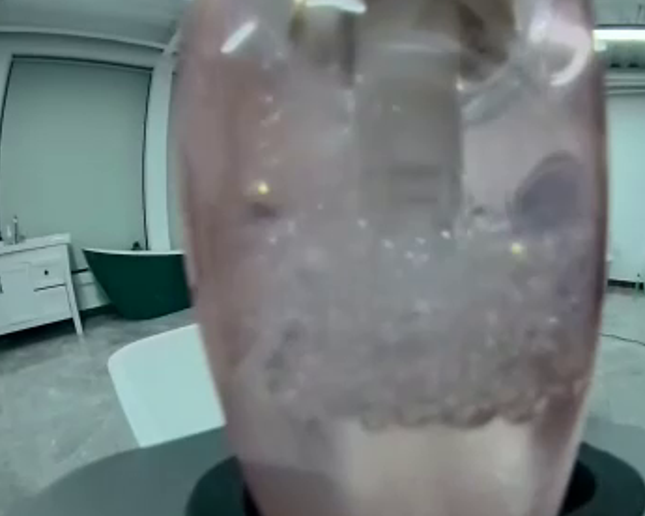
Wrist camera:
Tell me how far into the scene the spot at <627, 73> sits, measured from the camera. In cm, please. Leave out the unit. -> 163.2
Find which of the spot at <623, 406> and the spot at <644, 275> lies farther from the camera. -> spot at <644, 275>
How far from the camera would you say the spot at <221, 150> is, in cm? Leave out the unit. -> 9.3
